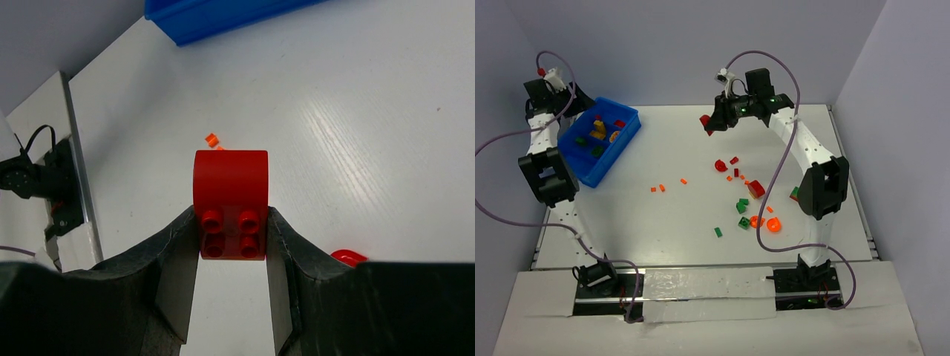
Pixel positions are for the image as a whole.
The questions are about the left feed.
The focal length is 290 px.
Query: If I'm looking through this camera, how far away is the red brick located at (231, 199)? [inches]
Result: 4.8 in
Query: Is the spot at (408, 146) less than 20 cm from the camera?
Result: No
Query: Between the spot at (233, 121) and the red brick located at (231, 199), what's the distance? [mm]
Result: 349 mm
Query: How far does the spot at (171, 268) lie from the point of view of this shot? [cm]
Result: 8.7 cm
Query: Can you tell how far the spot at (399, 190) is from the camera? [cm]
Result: 33.8 cm
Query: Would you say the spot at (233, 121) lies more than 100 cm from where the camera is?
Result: No
